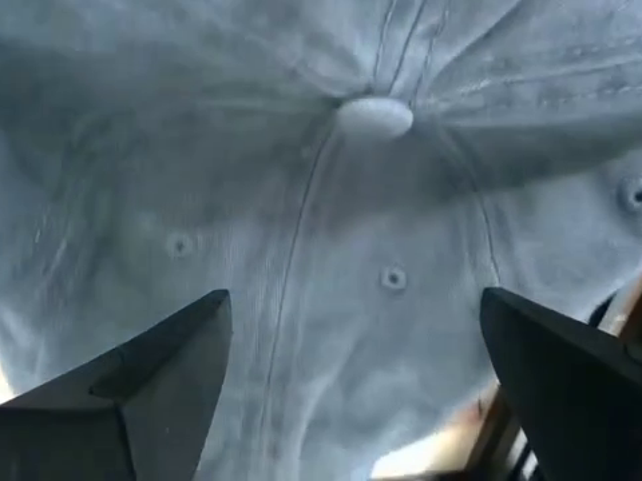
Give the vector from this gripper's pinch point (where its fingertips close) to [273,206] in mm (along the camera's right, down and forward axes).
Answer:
(-26, -28, 17)

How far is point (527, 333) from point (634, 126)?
0.194ft

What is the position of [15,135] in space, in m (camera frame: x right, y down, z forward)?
(-0.071, -0.024, 0.101)

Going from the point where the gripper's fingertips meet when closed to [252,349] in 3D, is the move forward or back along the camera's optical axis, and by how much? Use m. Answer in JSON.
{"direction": "forward", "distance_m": 0.033}

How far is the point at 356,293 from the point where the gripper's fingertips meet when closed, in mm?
30

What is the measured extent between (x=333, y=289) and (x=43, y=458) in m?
0.101

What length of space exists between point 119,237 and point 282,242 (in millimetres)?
46

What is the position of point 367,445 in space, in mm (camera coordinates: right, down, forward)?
(15, 68, 144)

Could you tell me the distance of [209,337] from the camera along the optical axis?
0.087 meters

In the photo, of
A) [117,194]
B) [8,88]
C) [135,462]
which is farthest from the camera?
[117,194]

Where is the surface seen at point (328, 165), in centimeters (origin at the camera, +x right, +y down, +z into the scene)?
(0.2, -2.1, 12.0)

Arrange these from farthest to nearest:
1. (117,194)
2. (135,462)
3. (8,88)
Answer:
(117,194), (8,88), (135,462)

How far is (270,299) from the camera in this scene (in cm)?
13.7

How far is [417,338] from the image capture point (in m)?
0.138

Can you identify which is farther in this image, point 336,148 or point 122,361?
point 336,148

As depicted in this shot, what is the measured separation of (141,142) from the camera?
111 millimetres

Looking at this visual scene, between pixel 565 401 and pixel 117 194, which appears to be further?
pixel 117 194

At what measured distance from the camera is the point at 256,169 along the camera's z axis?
0.393 feet

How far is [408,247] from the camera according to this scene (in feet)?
0.432

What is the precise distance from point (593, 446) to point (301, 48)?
9.6 cm

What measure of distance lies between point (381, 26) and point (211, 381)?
8.4cm

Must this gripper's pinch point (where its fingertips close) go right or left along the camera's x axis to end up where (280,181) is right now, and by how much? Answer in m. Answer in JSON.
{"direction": "left", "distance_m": 0.023}

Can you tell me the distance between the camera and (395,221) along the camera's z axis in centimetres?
12.9

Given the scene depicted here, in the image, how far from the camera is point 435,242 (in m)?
0.129

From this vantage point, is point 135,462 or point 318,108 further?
point 318,108

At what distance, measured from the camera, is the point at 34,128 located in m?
0.102

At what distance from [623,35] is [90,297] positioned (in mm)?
148
